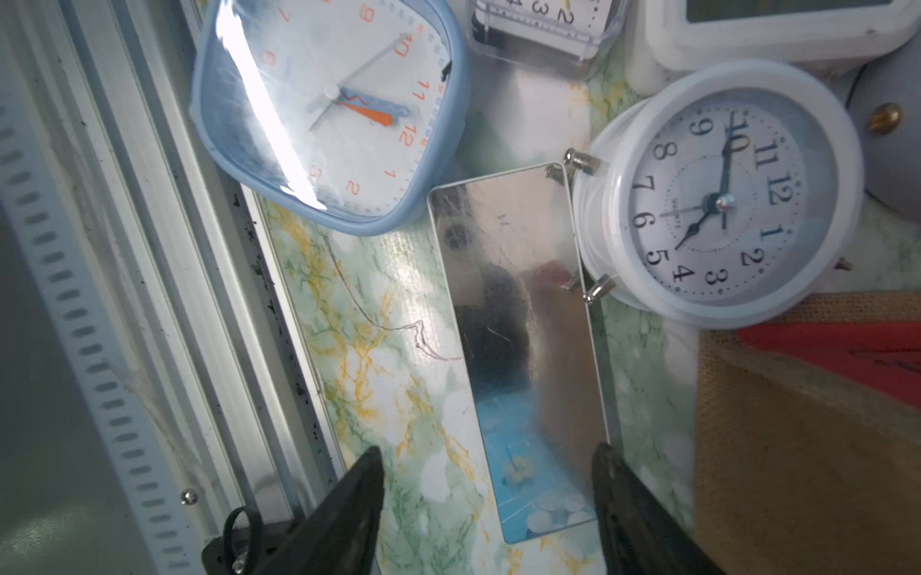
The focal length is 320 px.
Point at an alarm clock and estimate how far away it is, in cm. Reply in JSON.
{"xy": [717, 204], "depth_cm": 11.2}
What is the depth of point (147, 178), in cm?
16.7
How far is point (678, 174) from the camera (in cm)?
11.1
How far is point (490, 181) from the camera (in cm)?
13.7
